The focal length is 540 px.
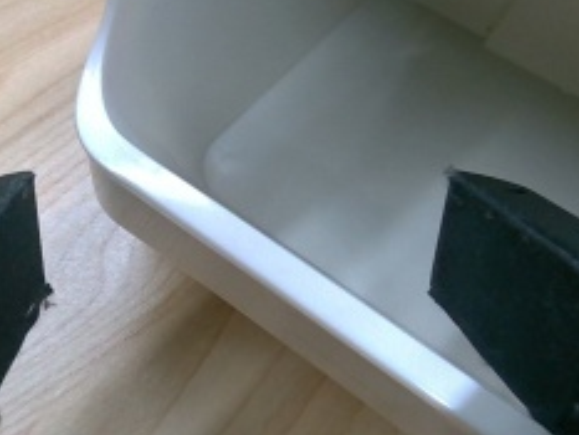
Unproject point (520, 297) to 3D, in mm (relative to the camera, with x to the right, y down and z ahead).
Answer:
(34, 12, 87)

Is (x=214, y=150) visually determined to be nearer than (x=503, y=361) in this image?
No

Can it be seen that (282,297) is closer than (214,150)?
Yes

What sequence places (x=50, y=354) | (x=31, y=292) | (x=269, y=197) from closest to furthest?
(x=31, y=292) < (x=50, y=354) < (x=269, y=197)

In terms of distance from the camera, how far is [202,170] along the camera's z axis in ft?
0.52

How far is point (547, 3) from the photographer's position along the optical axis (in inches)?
7.80

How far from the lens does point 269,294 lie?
8.6cm

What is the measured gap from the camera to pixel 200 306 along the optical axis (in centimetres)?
14.0

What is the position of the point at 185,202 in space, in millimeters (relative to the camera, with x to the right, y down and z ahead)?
(-17, -2, 87)

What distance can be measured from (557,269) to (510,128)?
0.13 meters

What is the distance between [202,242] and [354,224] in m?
0.08

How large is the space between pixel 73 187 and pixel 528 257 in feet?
0.38

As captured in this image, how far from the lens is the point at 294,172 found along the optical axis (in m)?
0.17

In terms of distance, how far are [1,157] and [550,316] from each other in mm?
141

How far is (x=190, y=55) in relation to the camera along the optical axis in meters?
0.13

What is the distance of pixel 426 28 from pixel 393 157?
6.5 cm

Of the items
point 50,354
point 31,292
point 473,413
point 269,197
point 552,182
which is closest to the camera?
point 473,413

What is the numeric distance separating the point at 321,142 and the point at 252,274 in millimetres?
97

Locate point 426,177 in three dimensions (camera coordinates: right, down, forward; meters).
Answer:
(0.041, -0.012, 0.177)

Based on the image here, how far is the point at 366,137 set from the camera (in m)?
0.18

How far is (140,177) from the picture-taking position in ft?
0.29

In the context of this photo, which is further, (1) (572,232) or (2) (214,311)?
(2) (214,311)

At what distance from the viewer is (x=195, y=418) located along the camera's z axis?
0.412 ft
